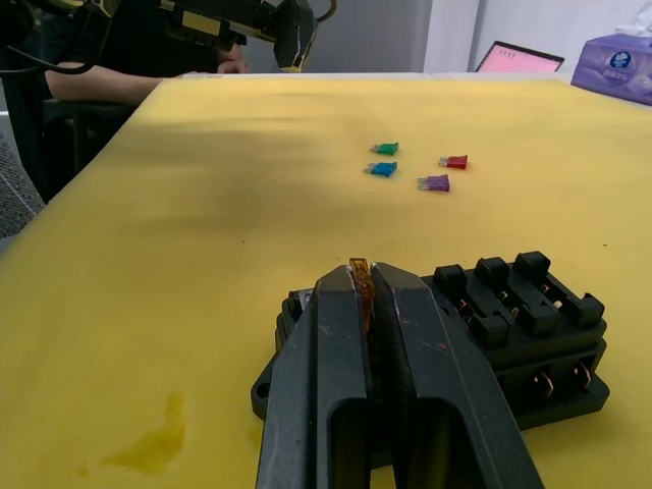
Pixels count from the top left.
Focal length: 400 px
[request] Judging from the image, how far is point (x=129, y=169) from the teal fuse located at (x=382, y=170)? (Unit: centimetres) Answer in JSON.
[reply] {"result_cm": 16.2}
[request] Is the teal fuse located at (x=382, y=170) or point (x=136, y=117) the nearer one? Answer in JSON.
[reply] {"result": "teal fuse located at (x=382, y=170)"}
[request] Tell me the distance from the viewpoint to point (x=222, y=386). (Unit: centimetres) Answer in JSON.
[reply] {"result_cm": 12.0}
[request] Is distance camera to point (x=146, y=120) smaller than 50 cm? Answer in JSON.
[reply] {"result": true}
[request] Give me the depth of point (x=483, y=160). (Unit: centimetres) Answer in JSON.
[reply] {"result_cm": 27.5}
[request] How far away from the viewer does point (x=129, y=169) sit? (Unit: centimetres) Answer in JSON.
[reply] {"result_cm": 25.7}
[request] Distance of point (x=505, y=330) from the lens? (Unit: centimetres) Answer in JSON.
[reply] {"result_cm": 10.4}
